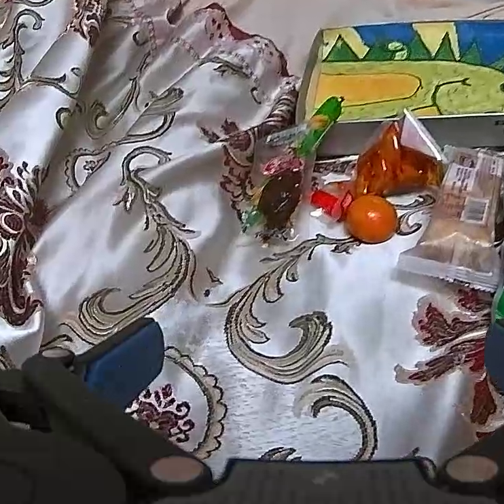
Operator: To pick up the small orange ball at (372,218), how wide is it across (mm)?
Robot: 35 mm
